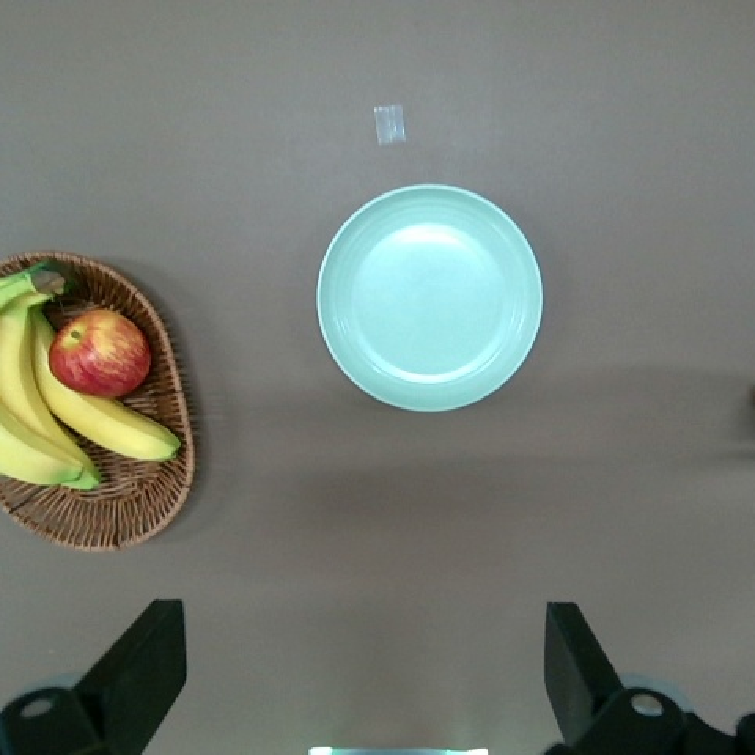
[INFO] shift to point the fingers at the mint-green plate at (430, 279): Right: 3.1 centimeters, then up: 12.2 centimeters.
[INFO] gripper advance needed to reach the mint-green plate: 39.6 centimeters.
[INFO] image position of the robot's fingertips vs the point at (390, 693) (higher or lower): Higher.
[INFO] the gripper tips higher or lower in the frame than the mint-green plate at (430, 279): Lower.
